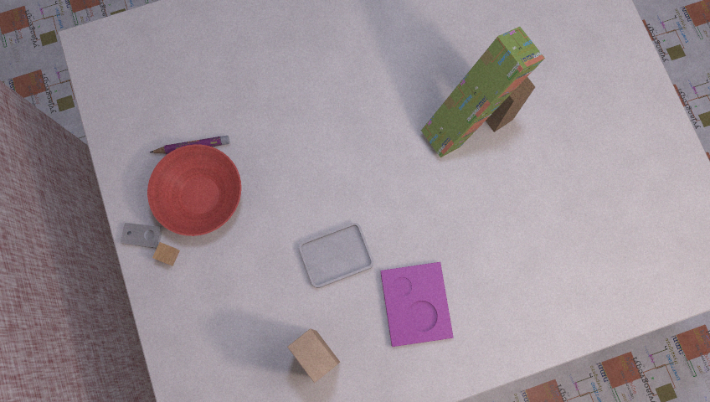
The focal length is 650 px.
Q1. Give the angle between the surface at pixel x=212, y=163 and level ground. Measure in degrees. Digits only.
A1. 44

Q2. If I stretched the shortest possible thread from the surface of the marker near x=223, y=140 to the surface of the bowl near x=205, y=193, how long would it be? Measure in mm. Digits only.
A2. 28

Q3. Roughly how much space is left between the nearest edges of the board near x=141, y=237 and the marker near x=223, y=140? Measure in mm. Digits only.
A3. 124

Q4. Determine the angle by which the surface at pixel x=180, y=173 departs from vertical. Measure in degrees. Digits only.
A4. 47

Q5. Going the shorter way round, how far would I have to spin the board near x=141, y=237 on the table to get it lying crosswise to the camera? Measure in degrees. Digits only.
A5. 7

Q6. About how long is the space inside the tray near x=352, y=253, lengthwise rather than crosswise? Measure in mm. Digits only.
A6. 100

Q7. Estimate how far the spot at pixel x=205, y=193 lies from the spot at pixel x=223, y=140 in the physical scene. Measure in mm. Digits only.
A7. 94

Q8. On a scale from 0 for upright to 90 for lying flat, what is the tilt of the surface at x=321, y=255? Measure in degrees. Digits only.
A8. 90

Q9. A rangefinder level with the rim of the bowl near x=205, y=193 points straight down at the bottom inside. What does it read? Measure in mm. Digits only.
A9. 42

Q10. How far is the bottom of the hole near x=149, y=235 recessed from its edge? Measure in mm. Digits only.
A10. 10

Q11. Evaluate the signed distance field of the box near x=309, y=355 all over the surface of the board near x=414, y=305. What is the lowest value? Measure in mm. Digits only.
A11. 86

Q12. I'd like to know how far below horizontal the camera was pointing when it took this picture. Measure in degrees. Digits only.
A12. 78

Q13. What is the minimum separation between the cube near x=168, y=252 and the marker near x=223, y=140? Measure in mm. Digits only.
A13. 154

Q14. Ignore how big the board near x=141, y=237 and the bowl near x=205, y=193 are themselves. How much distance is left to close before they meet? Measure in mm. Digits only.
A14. 29

